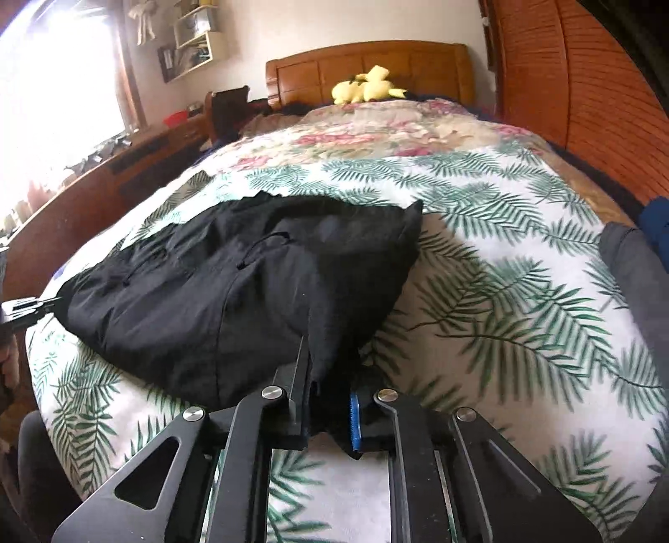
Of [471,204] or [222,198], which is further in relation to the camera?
[222,198]

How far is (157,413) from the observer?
166 millimetres

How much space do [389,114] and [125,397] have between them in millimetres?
1407

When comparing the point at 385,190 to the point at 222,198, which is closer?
the point at 385,190

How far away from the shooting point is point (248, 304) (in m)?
0.183

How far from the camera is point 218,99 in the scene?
1.047 metres

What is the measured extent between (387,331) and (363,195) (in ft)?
0.907

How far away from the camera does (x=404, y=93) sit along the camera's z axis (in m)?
1.145

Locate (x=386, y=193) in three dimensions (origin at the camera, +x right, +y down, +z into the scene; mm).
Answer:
(100, -141, 412)

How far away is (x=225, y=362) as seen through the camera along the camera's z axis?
0.513ft

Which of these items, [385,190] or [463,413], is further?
[385,190]

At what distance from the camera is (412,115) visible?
1024 mm

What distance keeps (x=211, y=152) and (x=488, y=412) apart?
141.2 cm

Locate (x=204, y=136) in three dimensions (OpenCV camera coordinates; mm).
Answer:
(-900, -1029, 1523)

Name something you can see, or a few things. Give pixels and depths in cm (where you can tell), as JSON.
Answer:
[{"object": "floral quilt", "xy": [376, 129]}, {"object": "black garment", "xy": [234, 287]}, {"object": "yellow plush toy", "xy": [368, 90], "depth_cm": 122.4}, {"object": "low desk", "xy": [125, 166], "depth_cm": 100.0}, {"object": "wooden headboard", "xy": [368, 62], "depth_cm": 123.8}, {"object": "wooden wardrobe", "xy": [586, 104]}]

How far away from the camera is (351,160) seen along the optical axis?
58.0 cm

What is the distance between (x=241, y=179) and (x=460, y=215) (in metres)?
0.528

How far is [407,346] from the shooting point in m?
0.195
